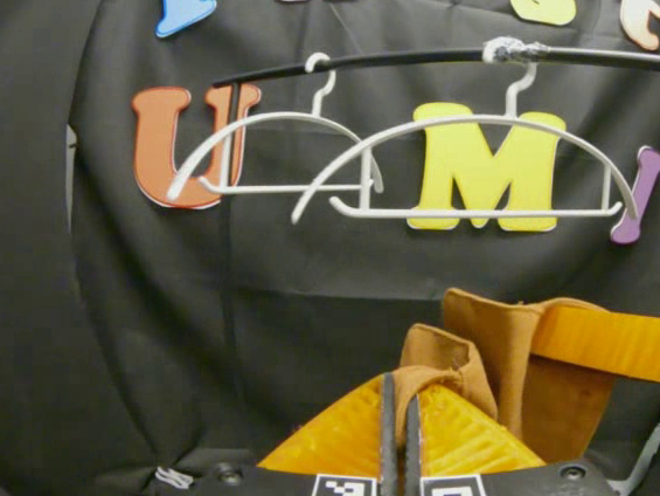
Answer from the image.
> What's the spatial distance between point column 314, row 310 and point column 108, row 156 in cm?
around 59.2 centimeters
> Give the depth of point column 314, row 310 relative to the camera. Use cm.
around 76.7 centimeters
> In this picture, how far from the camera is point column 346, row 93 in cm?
around 69.2 centimeters
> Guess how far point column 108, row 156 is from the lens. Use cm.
around 70.2 centimeters
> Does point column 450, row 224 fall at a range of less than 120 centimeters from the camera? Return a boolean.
true
